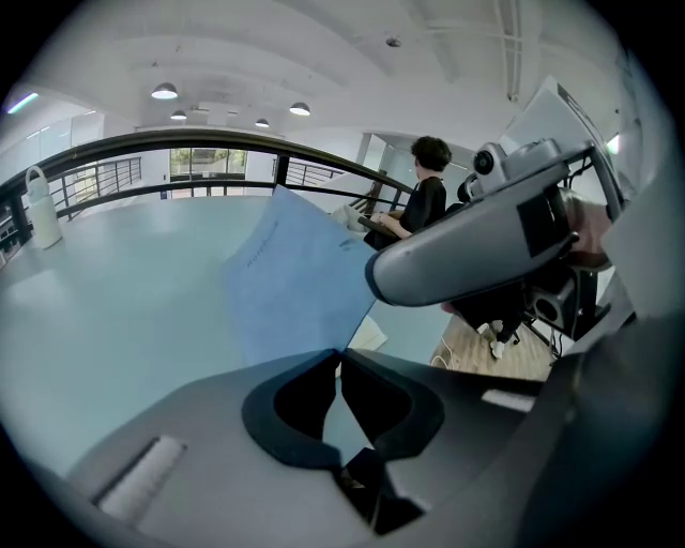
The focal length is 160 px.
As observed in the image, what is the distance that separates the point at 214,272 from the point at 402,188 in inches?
74.39

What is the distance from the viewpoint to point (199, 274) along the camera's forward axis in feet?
0.620

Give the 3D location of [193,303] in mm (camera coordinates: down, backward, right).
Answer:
(39, -150, -172)

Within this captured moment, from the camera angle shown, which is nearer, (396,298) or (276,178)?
(396,298)

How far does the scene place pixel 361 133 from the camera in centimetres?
346.5

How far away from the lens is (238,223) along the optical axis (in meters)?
0.357

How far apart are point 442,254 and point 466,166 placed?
5.370m

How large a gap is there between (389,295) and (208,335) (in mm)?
177

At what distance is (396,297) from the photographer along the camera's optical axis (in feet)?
0.201

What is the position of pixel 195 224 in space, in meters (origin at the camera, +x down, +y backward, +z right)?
(-0.110, -0.300, -0.341)

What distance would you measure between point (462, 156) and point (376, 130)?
7.077 feet

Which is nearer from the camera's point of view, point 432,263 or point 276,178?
point 432,263

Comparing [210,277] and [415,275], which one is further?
[210,277]

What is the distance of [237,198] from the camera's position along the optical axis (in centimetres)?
53.7

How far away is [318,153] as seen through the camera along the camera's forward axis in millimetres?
803

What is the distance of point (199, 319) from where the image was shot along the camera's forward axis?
0.140 m

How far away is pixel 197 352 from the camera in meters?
0.113
